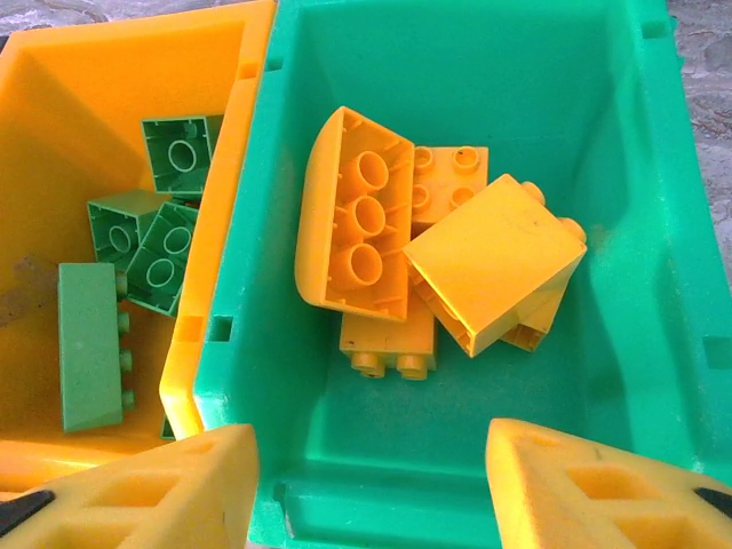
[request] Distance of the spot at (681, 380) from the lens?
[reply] It's roughly 0.10 metres from the lens.
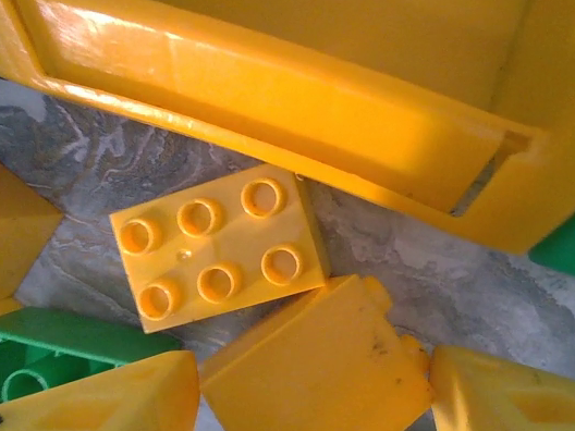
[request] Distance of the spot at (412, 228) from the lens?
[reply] It's roughly 0.11 metres from the lens.
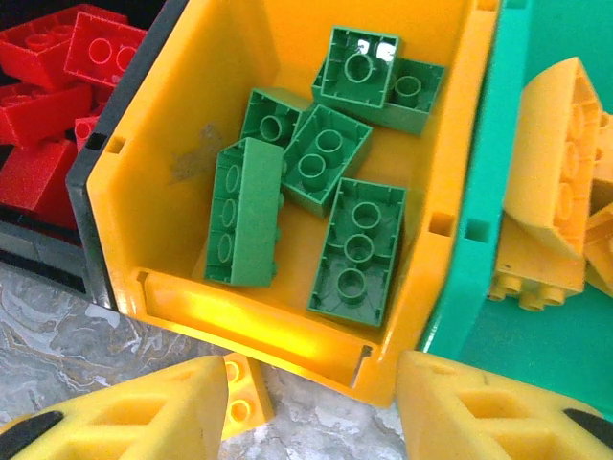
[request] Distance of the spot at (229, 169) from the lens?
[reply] It's roughly 0.18 metres from the lens.
